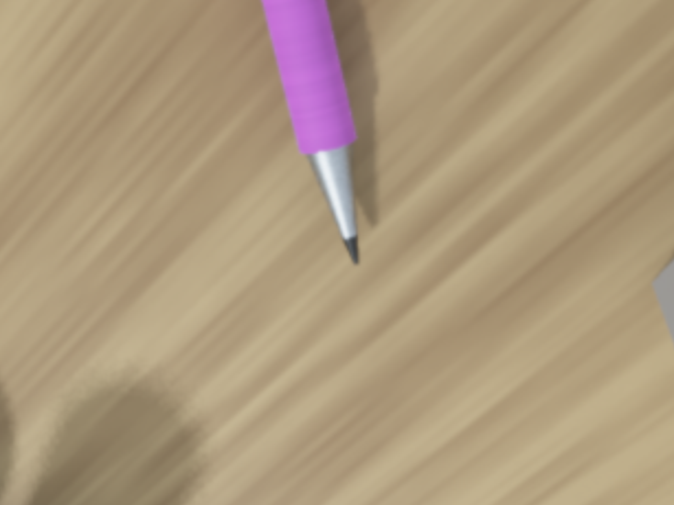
point 374,306 distance from viewpoint:
11.3 inches
more remote of point 115,457 and point 405,106:
point 115,457
point 203,464 distance to camera:
12.2 inches
